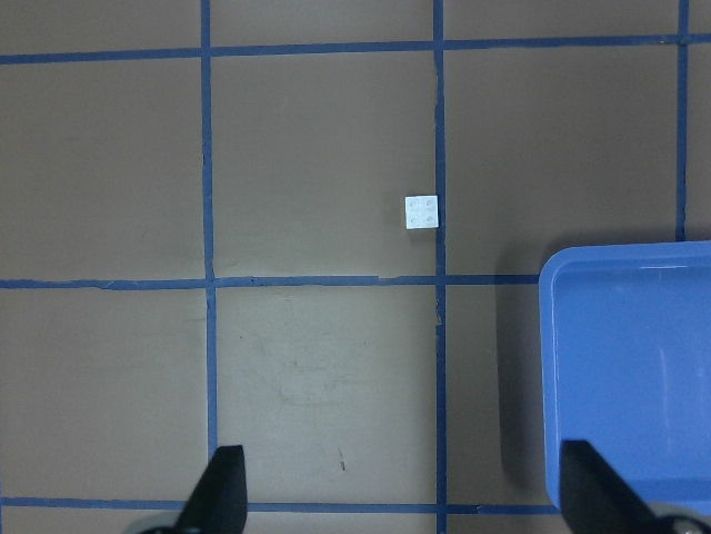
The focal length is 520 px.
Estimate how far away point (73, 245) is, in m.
0.55
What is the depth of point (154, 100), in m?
0.54
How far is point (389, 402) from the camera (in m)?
0.54
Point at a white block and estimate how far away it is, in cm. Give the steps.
Position in the image: (420, 208)
Opposite edges: (421, 196), (422, 227)
Apparent size = sqrt((422 - 421)^2 + (227 - 196)^2) = 31 px
True size ≈ 3.1 cm
Depth = focal length * true size / apparent size = 520 * 3.1 / 31 = 52.0 cm
